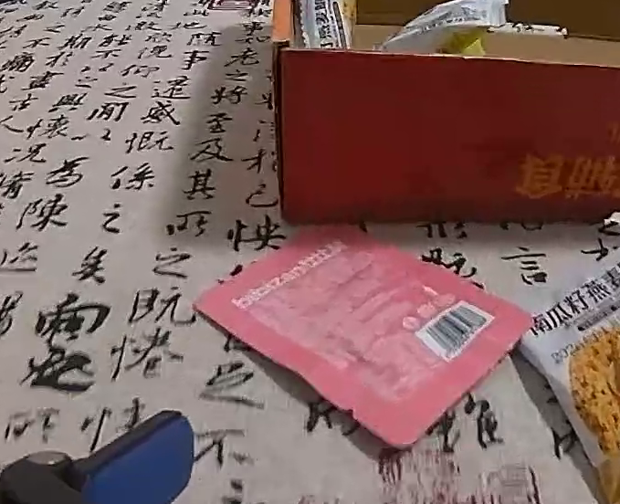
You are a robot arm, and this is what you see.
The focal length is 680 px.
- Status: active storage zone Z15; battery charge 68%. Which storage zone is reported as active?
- The active storage zone is Z15.
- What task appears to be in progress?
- Possibly packing or unpacking packaged snacks
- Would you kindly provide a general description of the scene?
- A pink packet with a barcode lies on a pale cloth covered in black Chinese calligraphy. Behind it stands a red cardboard box containing some wrapped items, and another packet with Chinese text is partly visible at the right edge. A dark blue gripper finger extends into view at the lower left.
- Please give distance of the orange cardboard box located at [601, 139] from the pink packet located at [363, 330].
- 11.3cm.
- Estimate depth: the orange cardboard box located at [601, 139].
- 22.9cm.
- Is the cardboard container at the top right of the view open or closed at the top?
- Open at the top
